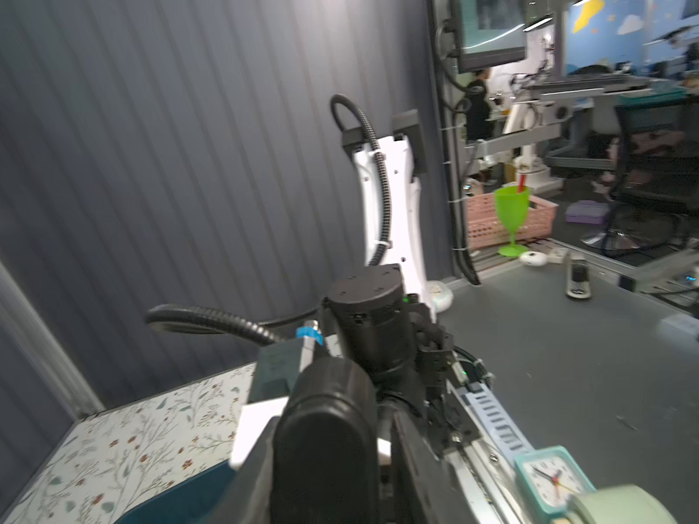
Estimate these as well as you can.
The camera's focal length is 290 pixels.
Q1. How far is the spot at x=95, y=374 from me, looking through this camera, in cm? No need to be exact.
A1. From the lens, the spot at x=95, y=374 is about 71 centimeters away.

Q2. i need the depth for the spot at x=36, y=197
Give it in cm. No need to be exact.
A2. Looking through the camera, the spot at x=36, y=197 is about 56 centimeters away.

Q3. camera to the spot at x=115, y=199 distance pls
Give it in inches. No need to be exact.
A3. From where the picture was taken, the spot at x=115, y=199 is about 23 inches away.

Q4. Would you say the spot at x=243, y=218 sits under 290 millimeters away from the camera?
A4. Nope

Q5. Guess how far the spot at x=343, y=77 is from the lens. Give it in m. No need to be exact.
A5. The distance from the camera to the spot at x=343, y=77 is 0.61 meters.

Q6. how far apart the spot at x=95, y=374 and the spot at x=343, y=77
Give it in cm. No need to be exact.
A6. The real-world distance between the spot at x=95, y=374 and the spot at x=343, y=77 is approximately 89 centimeters.

